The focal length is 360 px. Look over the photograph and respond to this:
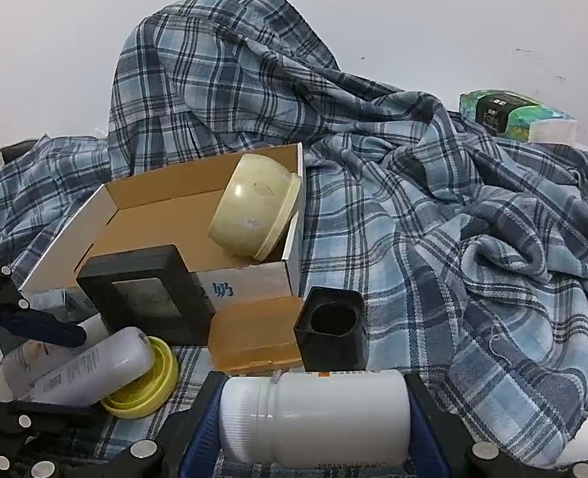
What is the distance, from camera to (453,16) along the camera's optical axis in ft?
1.341

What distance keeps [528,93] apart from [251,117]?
43.1cm

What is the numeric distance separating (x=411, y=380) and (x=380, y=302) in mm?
119

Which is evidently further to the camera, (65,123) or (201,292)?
(65,123)

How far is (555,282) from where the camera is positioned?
0.633 feet

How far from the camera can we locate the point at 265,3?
0.336 meters

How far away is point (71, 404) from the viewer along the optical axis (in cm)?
16.7

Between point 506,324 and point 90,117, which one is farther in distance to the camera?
point 90,117

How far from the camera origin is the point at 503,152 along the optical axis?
30.0 cm

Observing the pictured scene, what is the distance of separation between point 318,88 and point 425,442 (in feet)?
1.109

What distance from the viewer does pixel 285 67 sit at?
33.8 centimetres

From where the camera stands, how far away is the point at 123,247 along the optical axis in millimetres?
338

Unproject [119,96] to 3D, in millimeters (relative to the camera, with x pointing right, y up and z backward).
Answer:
(-202, 172, -363)

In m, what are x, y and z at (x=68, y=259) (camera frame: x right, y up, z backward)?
(-0.229, -0.014, -0.314)

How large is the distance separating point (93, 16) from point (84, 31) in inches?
1.25

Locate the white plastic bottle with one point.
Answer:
[313, 416]

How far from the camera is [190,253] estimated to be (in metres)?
0.306

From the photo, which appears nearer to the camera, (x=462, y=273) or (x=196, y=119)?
(x=462, y=273)
